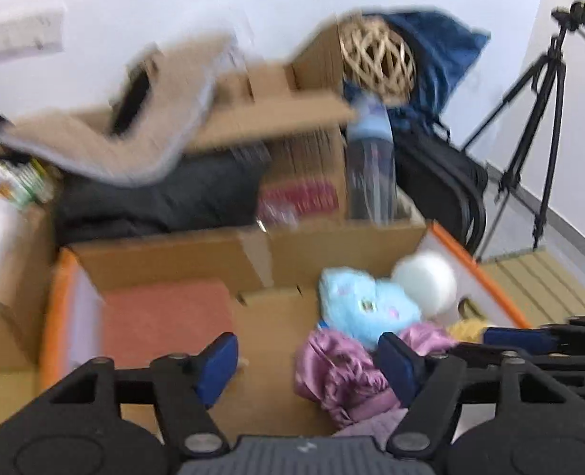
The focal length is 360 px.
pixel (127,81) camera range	488 mm
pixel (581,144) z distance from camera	1470 mm
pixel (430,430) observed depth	60 mm
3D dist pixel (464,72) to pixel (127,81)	692 mm
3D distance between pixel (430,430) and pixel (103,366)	87 mm
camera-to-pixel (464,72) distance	676 mm
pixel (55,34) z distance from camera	508 mm
